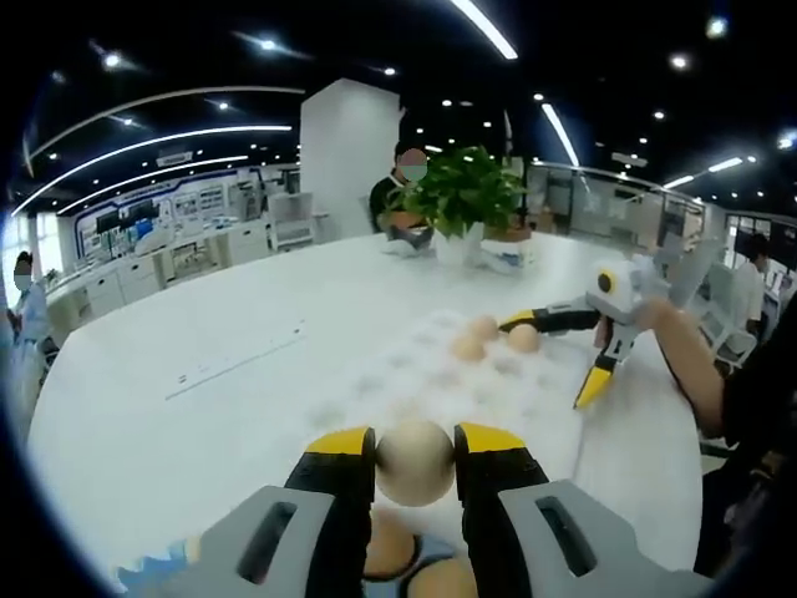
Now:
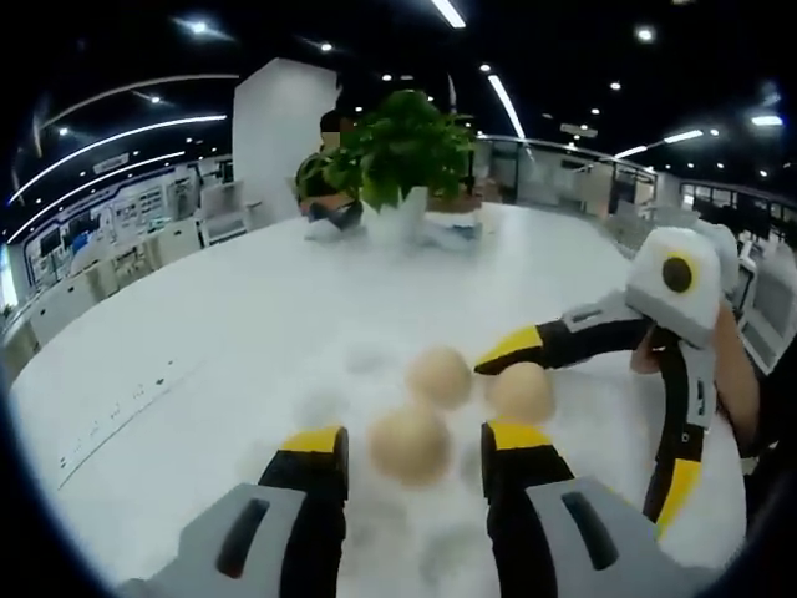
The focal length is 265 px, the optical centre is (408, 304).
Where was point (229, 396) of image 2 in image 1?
[357, 341]
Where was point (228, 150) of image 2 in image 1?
[293, 159]
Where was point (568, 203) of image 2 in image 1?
[619, 234]
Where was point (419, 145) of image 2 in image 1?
[480, 192]
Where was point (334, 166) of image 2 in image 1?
[413, 200]
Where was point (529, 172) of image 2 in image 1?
[583, 201]
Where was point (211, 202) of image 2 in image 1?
[279, 208]
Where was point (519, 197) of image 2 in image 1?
[572, 227]
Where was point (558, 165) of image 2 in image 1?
[611, 194]
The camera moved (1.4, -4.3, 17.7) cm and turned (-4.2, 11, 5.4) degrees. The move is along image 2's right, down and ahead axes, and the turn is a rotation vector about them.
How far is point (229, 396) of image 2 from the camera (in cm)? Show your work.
Match in image 1: (357, 341)
Lens distortion: too large to triangulate
Depth by eye ≈ 18.0 cm
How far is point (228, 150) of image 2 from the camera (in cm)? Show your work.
Match in image 1: (293, 159)
Lens distortion: too large to triangulate
Depth by eye ≈ 325.5 cm
